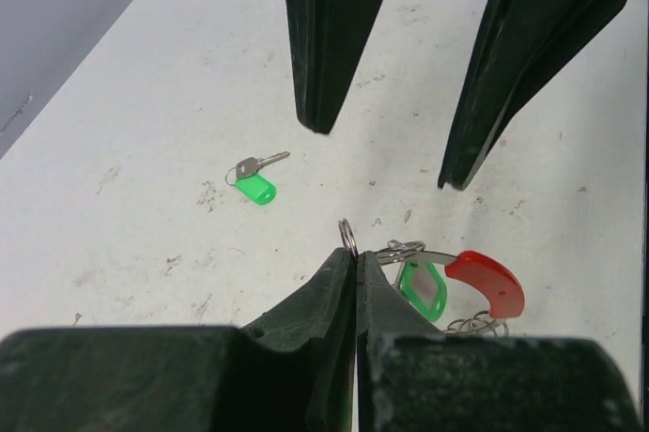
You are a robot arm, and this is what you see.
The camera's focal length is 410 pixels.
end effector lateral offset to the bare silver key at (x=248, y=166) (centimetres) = left 11
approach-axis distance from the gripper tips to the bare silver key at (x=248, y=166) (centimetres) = 19
